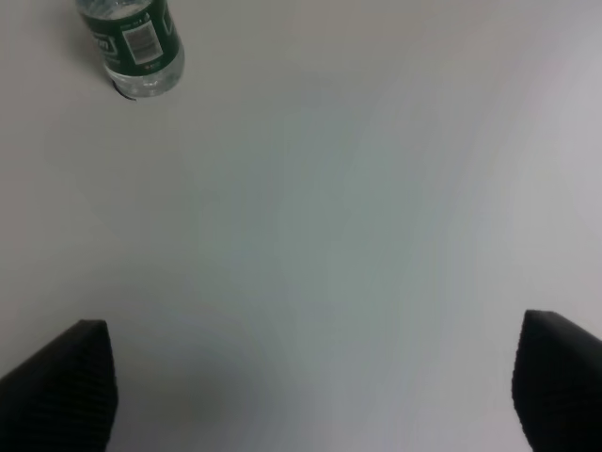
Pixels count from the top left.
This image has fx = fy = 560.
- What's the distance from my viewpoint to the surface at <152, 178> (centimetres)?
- approx. 39.7 centimetres
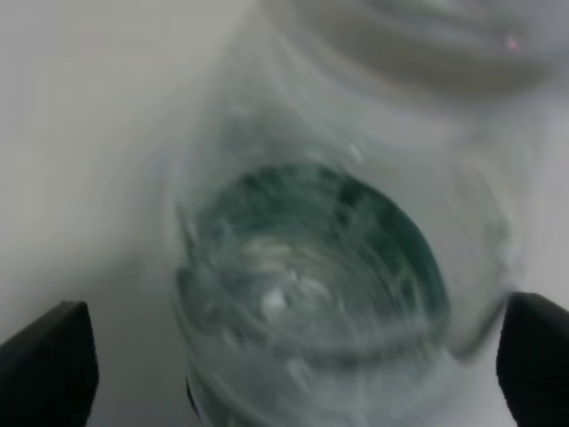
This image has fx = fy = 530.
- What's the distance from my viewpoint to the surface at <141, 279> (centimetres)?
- approx. 18.7 centimetres
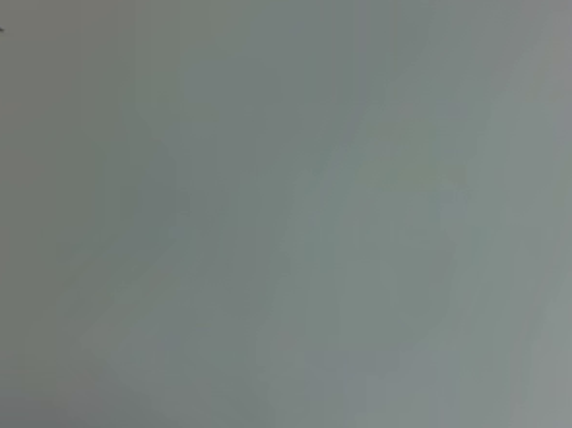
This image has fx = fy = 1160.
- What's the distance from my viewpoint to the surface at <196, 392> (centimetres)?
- approx. 36.9 centimetres
